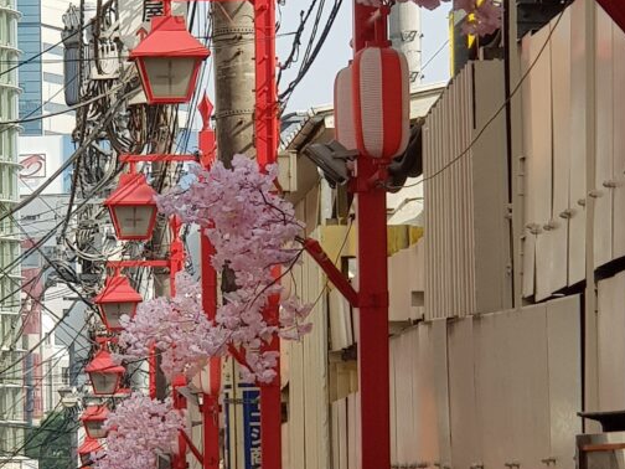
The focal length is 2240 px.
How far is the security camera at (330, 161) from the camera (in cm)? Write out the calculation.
Endpoints: (311, 143), (347, 184)
Real span ≈ 33.2 cm
Apparent span = √((347 − 311)² + (184 − 143)²) = 55 px
Depth = focal length × real span / apparent span = 2240 × 33.2 / 55 = 1352.1 cm
